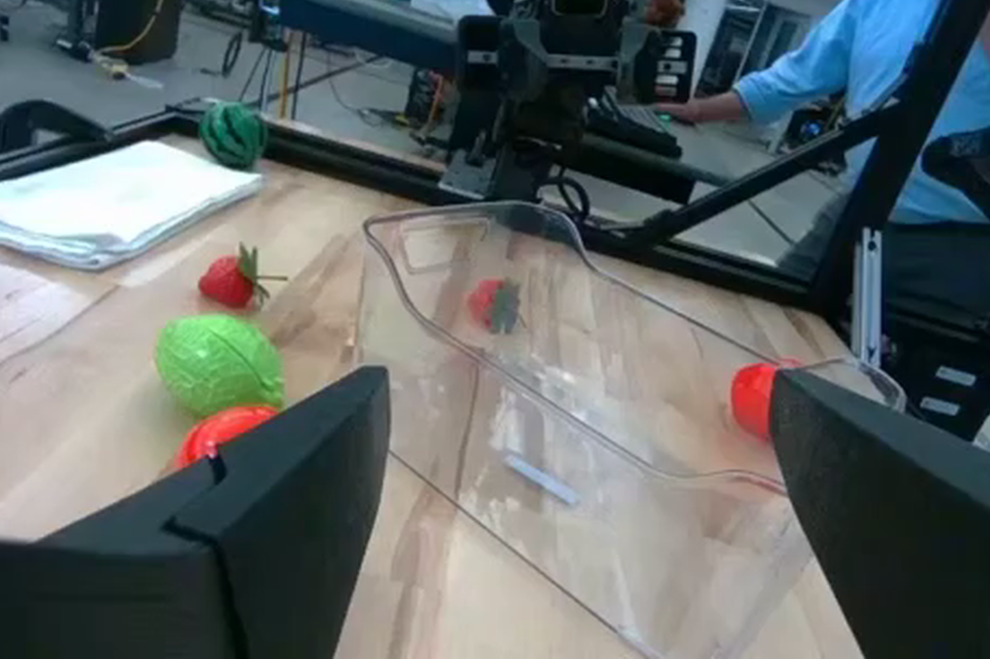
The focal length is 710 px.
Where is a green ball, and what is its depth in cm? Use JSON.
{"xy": [231, 127], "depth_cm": 69.2}
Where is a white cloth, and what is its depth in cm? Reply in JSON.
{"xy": [81, 214], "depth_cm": 48.2}
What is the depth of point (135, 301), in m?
0.433
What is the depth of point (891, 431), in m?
0.081
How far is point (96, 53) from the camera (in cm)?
344.2
